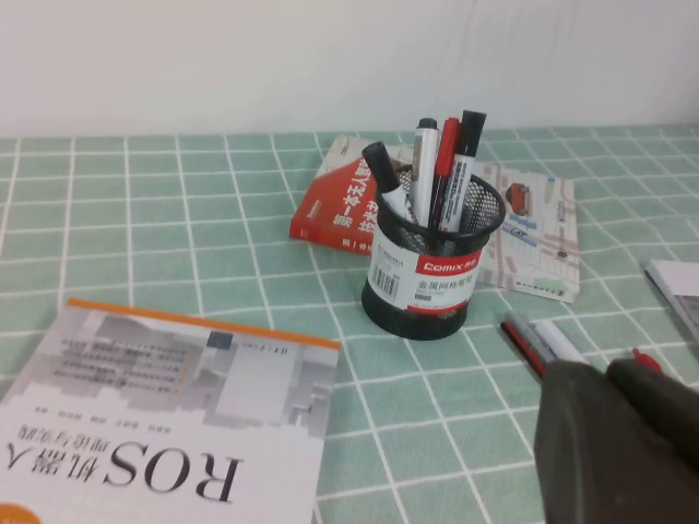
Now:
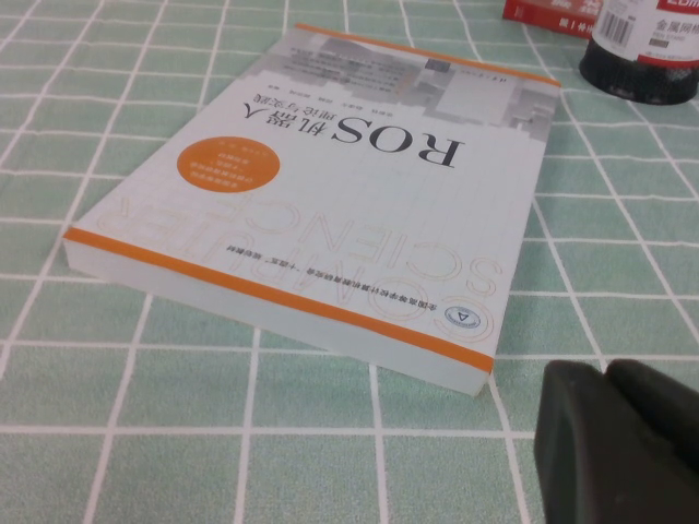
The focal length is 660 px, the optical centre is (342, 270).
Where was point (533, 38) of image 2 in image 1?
[319, 263]
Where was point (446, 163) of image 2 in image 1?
[224, 497]
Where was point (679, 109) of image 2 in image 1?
[451, 344]
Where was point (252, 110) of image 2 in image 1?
[17, 454]
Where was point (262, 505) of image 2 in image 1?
out of view
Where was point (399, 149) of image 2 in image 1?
[175, 484]
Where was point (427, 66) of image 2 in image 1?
[209, 342]
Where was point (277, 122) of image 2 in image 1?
[44, 468]
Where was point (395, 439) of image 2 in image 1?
out of view
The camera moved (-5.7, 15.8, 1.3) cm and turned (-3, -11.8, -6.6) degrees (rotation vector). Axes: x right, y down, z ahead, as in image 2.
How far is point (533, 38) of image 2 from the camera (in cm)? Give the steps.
In image 1: (319, 263)
Lens distortion: small
Without the rotation = (319, 263) rotated by (3, 11.8, 6.6) degrees = (459, 233)
Parallax in y = 233 - 38 = 195 px
Pixels from centre = 233 - 270 = -37 px
Depth = (focal length * move down - pixels from centre * move ahead) / parallax = (660 * 15.8 - (-37) * 1.3) / 195 = (10428 - (-48.1)) / 195 = 10476.1 / 195 = 53.7 cm
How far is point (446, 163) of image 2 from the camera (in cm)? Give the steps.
In image 1: (224, 497)
Lens distortion: small
Without the rotation = (224, 497) rotated by (3, 11.8, 6.6) degrees = (339, 448)
Parallax in y = 448 - 163 = 285 px
Pixels from centre = 448 - 270 = 178 px
Depth = (focal length * move down - pixels from centre * move ahead) / parallax = (660 * 15.8 - 178 * 1.3) / 285 = (10428 - 231.4) / 285 = 10196.6 / 285 = 35.8 cm
